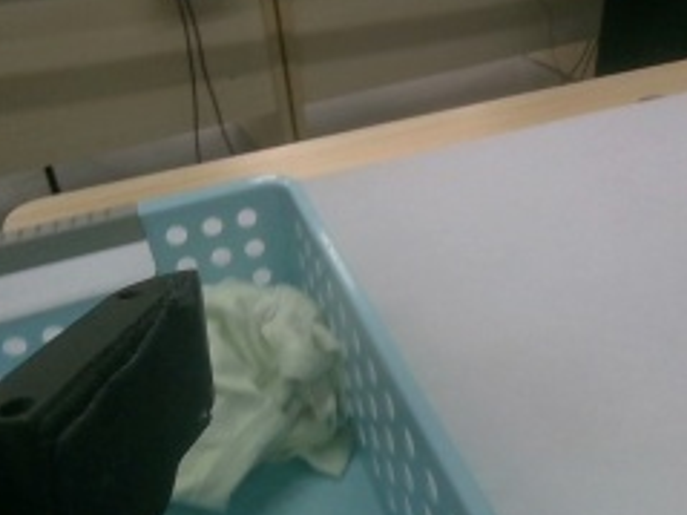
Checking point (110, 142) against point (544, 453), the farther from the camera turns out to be point (110, 142).
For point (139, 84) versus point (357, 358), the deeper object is point (139, 84).
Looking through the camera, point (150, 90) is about 4.6 feet away.
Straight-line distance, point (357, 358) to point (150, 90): 4.3 feet.
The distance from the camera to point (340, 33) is 5.0 feet.
